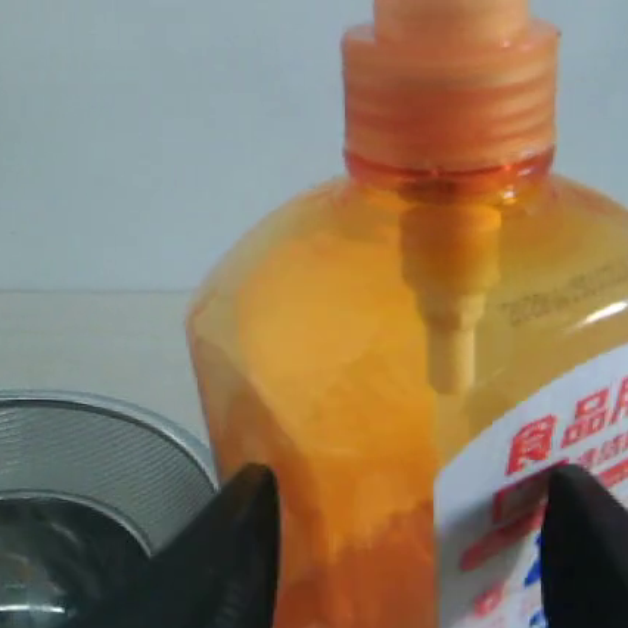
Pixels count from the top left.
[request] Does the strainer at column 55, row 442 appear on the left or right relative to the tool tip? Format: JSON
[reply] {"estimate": "left"}
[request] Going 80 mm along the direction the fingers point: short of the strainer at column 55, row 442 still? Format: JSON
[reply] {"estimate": true}
